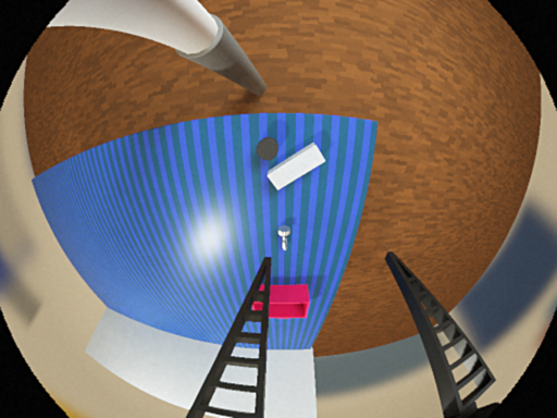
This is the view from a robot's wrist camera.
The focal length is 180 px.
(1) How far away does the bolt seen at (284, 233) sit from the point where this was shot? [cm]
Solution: 36.1
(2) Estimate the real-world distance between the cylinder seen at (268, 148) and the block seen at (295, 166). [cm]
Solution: 5.2
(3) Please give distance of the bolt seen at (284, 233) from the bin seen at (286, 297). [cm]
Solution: 20.4
